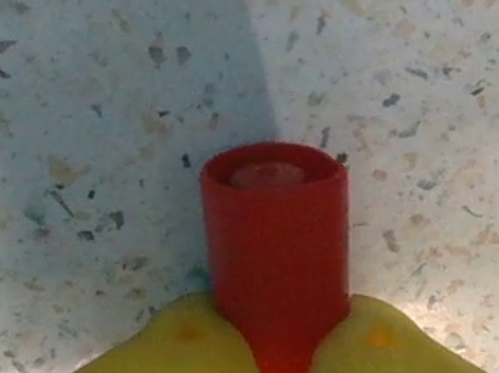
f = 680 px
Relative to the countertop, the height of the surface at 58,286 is 0.0 cm.
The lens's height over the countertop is 8.4 cm.
